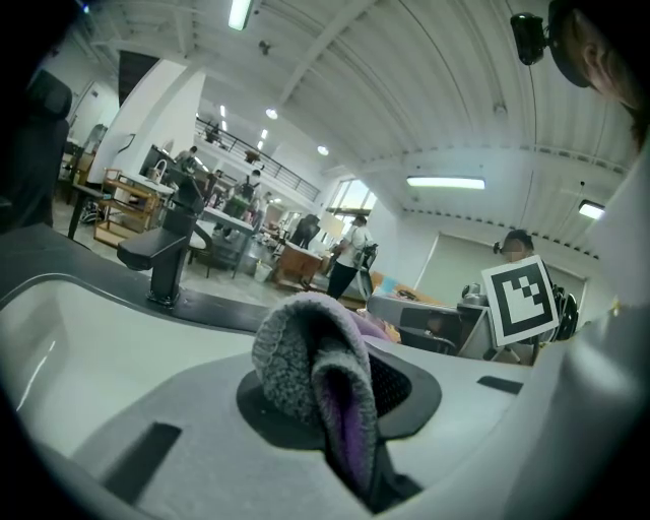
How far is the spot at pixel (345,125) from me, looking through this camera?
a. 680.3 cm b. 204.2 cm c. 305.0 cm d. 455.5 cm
b
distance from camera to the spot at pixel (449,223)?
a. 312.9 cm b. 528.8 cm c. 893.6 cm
a
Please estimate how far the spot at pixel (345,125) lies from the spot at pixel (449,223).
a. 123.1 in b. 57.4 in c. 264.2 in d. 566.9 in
a
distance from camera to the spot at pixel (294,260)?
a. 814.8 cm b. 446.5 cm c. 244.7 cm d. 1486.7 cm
c
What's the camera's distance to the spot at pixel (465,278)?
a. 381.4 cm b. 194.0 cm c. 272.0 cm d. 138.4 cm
c
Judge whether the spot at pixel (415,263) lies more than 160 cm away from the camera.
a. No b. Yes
b
